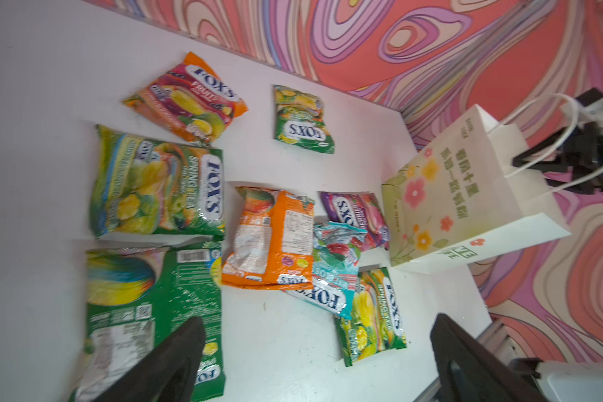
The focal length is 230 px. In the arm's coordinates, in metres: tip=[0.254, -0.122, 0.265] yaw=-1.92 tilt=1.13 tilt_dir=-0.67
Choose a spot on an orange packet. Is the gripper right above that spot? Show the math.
Orange packet: at (270, 260)
Where the gripper would land: (193, 348)
Gap right in the picture: about 0.067 m
Gap up in the picture: about 0.099 m
Picture right, in the arm's axes = (cos(yaw), sin(yaw)) = (cos(-1.92), sin(-1.92)) = (-0.342, -0.940)
Picture up, in the arm's axes = (-sin(yaw), cos(yaw)) = (0.940, -0.342)
Move = gap right * picture right + gap up * picture up = 0.067 * (-0.342, -0.940) + 0.099 * (0.940, -0.342) = (0.070, -0.097) m
New position = tip + move = (0.254, -0.122) + (0.070, -0.097) = (0.324, -0.219) m
Distance to move = sqrt(0.070^2 + (-0.097)^2) = 0.120 m
Lined up (within 0.02 m)? 0.120 >= 0.02, so no
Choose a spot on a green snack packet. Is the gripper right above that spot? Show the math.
Green snack packet: at (302, 129)
Where the gripper would land: (193, 348)
Gap right in the picture: about 0.110 m
Gap up in the picture: about 0.368 m
Picture right, in the arm's axes = (cos(yaw), sin(yaw)) = (cos(-1.92), sin(-1.92)) = (-0.342, -0.940)
Picture up, in the arm's axes = (-sin(yaw), cos(yaw)) = (0.940, -0.342)
Move = gap right * picture right + gap up * picture up = 0.110 * (-0.342, -0.940) + 0.368 * (0.940, -0.342) = (0.308, -0.229) m
New position = tip + move = (0.254, -0.122) + (0.308, -0.229) = (0.562, -0.351) m
Distance to move = sqrt(0.308^2 + (-0.229)^2) = 0.384 m
Lined up (within 0.02 m)? 0.384 >= 0.02, so no
